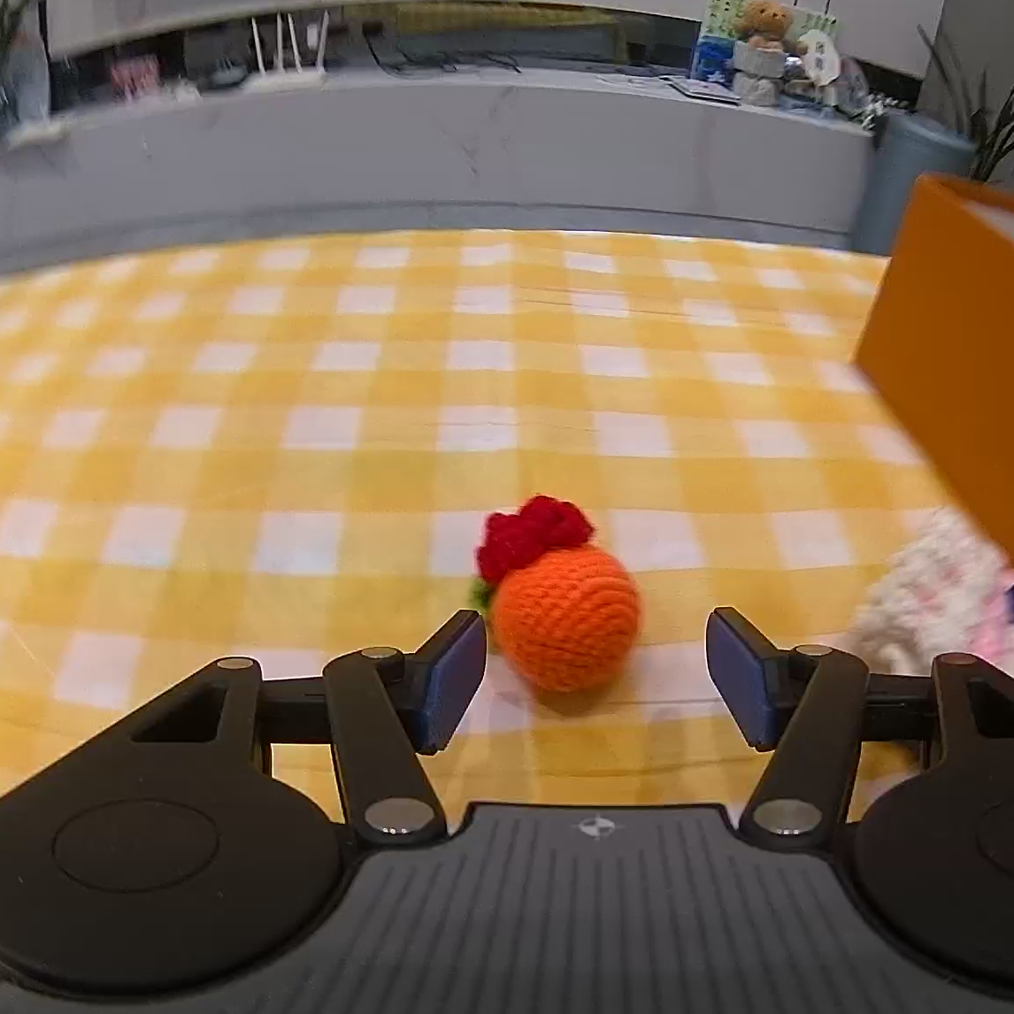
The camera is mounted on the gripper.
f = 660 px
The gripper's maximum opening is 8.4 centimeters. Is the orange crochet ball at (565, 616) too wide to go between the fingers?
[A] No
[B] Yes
[A]
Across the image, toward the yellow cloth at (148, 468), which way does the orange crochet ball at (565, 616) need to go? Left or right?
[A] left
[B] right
[A]
